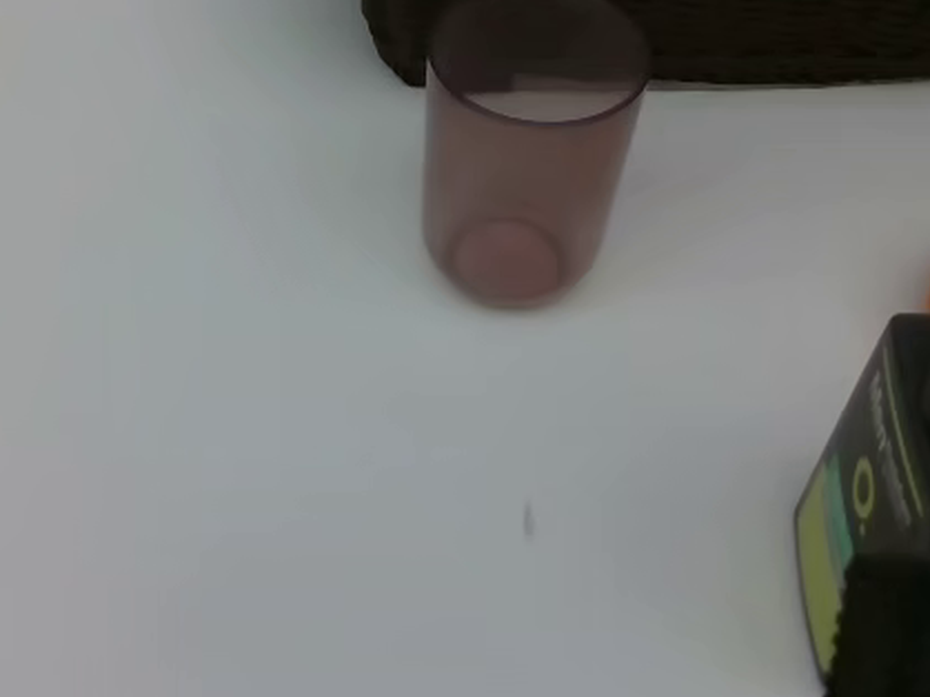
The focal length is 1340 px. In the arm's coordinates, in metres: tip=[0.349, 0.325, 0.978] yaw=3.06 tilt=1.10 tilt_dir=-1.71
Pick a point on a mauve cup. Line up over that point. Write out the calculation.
Mauve cup: pixel (531, 147)
Spot straight below the gripper: below the picture
Error right in the picture: about 0.068 m
Error up in the picture: about 0.229 m
Picture right, in the arm's axes = (cos(yaw), sin(yaw)) = (cos(3.06), sin(3.06)) = (-0.997, 0.082)
Picture up, in the arm's axes = (-sin(yaw), cos(yaw)) = (-0.082, -0.997)
Move = error right * picture right + error up * picture up = 0.068 * (-0.997, 0.082) + 0.229 * (-0.082, -0.997) = (-0.087, -0.223) m
New position = tip + move = (0.349, 0.325) + (-0.087, -0.223) = (0.262, 0.102) m
Distance to move = sqrt((-0.087)^2 + (-0.223)^2) = 0.239 m
Lined up to begin with (within 0.02 m)? 0.239 >= 0.02, so no
